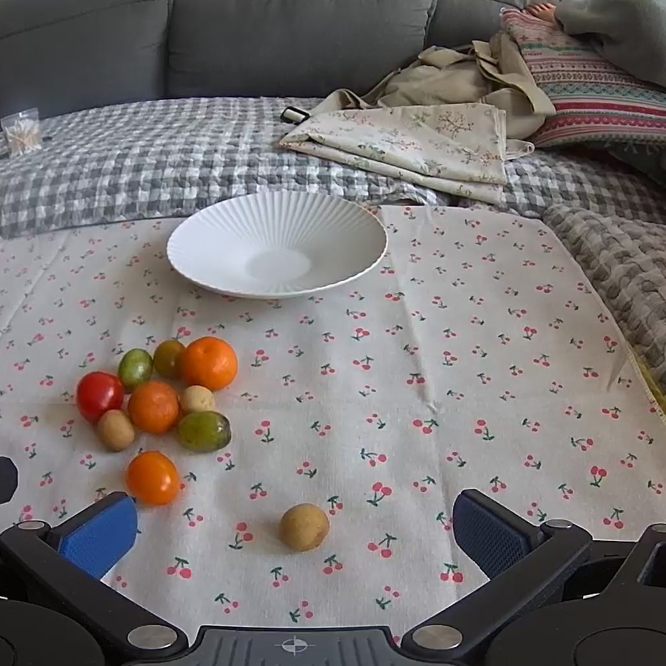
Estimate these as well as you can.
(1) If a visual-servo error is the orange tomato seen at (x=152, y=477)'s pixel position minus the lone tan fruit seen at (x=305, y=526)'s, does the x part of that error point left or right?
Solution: left
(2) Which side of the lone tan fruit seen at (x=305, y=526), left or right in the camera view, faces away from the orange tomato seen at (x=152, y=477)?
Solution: right
